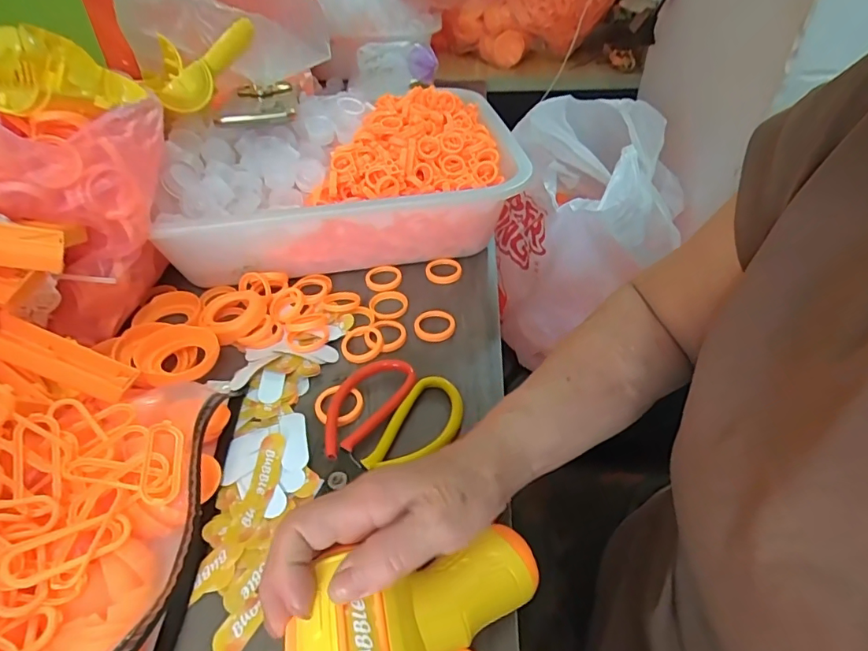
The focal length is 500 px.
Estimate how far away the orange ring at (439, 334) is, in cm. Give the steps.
Edge pixels: (413, 326), (456, 326)
True size ≈ 3.7 cm
Size in the image = 456 − 413 = 43 px
Depth = focal length × true size / size in the image = 500 × 3.7 / 43 = 43.0 cm
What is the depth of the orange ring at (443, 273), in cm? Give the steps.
Edge pixels: (425, 271), (462, 271)
True size ≈ 3.7 cm
Size in the image = 462 − 425 = 37 px
Depth = focal length × true size / size in the image = 500 × 3.7 / 37 = 50.0 cm
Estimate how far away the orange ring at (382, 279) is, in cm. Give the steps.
Edge pixels: (364, 278), (402, 278)
True size ≈ 3.7 cm
Size in the image = 402 − 364 = 38 px
Depth = focal length × true size / size in the image = 500 × 3.7 / 38 = 48.7 cm
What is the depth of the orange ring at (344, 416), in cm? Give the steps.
Edge pixels: (313, 405), (363, 405)
True size ≈ 3.7 cm
Size in the image = 363 − 313 = 50 px
Depth = focal length × true size / size in the image = 500 × 3.7 / 50 = 37.0 cm
